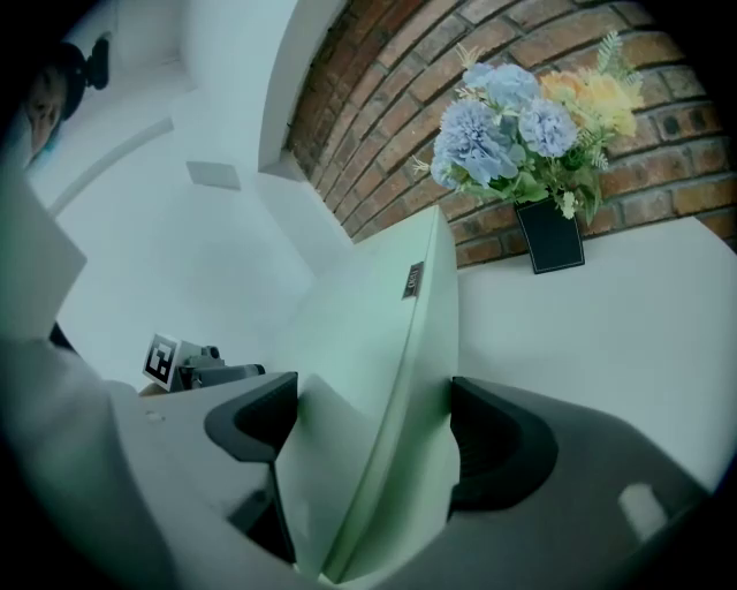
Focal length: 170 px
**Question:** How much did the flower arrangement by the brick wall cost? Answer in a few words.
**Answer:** Can't tell from the photo.

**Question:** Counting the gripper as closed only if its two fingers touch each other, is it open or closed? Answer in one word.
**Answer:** Open

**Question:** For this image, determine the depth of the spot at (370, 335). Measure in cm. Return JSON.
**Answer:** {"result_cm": 8.8}

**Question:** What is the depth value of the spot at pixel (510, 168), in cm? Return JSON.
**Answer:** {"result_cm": 12.1}

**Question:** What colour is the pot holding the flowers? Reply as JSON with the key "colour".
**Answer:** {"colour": "black"}

